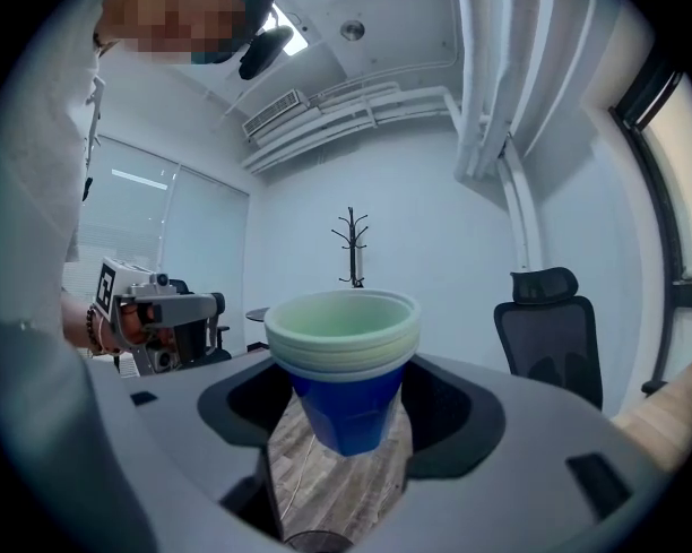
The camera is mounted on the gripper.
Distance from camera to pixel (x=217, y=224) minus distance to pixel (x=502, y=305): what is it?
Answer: 124 centimetres
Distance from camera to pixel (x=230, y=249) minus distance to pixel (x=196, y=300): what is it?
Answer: 181 centimetres
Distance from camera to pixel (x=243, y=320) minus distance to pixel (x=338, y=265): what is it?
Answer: 38 centimetres
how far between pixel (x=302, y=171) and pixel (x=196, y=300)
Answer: 243 centimetres
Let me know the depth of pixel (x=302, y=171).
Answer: 205 centimetres
